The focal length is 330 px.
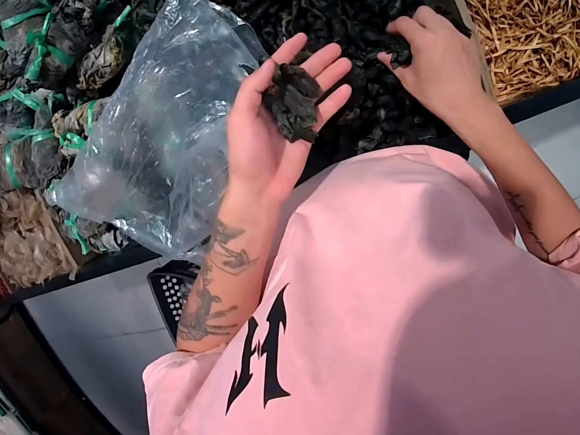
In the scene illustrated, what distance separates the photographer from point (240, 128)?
252 millimetres

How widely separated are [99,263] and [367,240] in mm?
572

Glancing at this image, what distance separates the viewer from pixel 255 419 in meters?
0.178

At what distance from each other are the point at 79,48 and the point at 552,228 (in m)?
0.612

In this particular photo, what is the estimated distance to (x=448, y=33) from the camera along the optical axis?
254mm

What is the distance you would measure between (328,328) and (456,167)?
29.9 centimetres

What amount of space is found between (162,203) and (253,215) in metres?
0.227

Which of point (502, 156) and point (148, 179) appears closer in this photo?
point (502, 156)

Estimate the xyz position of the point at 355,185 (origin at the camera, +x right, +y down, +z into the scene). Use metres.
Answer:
(0.066, -0.032, 0.328)

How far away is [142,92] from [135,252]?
0.336m

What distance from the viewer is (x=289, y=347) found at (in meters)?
0.205

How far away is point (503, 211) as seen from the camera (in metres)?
0.371

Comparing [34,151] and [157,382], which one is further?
[34,151]

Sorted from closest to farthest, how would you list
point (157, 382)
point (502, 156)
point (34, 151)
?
point (502, 156)
point (157, 382)
point (34, 151)

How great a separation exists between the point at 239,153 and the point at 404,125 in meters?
0.270

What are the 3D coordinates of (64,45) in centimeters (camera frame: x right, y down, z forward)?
(-29.9, -21.3, 31.2)

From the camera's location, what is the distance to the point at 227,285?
327 millimetres

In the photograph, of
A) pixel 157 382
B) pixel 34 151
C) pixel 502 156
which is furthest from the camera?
pixel 34 151

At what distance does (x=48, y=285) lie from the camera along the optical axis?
0.639 m

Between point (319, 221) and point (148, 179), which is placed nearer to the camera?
point (319, 221)

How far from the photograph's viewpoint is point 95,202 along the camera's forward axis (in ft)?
1.456

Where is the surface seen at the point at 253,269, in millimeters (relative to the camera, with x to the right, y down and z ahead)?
(-36, 51, 322)

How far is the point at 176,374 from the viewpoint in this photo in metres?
0.301
